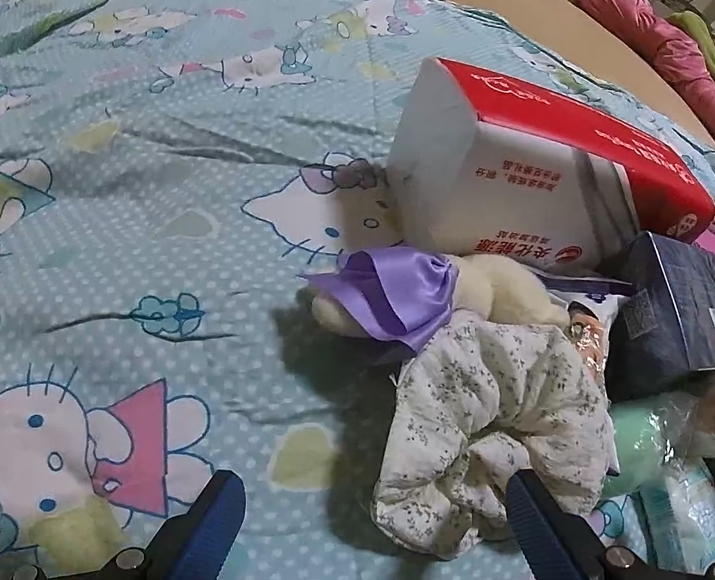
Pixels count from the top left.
1. Depth to the spot at (x=497, y=274), please. Measure in inches. Answer in JSON.
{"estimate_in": 6.1}
2. Estimate the camera's range to the spot at (x=219, y=328). Measure in inches. Answer in JSON.
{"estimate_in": 5.7}
3. I'd like the distance from the camera to the spot at (x=508, y=323). Measure in inches. Answer in JSON.
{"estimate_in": 5.8}
4. I wonder if the spot at (x=437, y=79) is further away from the camera than the spot at (x=533, y=561). Answer in JSON.
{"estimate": true}
5. camera to the spot at (x=264, y=448) distance pls
Measure in inches. Answer in JSON.
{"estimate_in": 5.1}
6. Estimate the real-world distance between the spot at (x=533, y=561) and the spot at (x=437, y=79). Measure in inches. Answer in JSON.
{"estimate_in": 7.2}
7. Where along the depth axis is the spot at (x=459, y=513), counting from the camera in inches? Answer in JSON.
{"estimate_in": 4.7}
